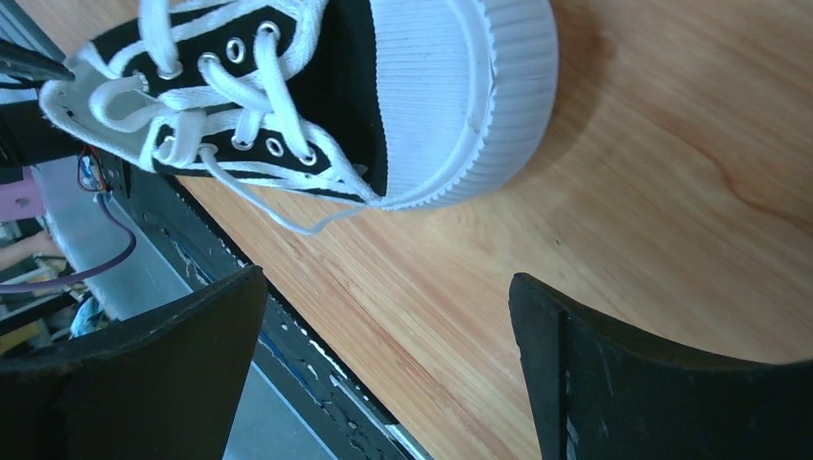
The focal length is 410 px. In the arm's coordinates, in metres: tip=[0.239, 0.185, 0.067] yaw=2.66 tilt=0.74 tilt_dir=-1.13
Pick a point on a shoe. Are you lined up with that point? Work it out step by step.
Shoe: pixel (365, 103)
Spot straight below the gripper: (459, 224)
Error right in the image ≈ -0.013 m
Error up in the image ≈ 0.060 m
Image right, in the arm's axes = (cos(yaw), sin(yaw)) = (cos(2.66), sin(2.66)) = (-0.886, 0.463)
Image up, in the arm's axes = (-sin(yaw), cos(yaw)) = (-0.463, -0.886)
Move = error right × image right + error up × image up = -0.013 × (-0.886, 0.463) + 0.060 × (-0.463, -0.886) = (-0.016, -0.059) m
New position = tip + move = (0.239, 0.185) + (-0.016, -0.059) = (0.223, 0.126) m
Distance to move = √((-0.016)² + (-0.059)²) = 0.061 m
Lined up (within 0.02 m)? 0.061 ≥ 0.02, so no
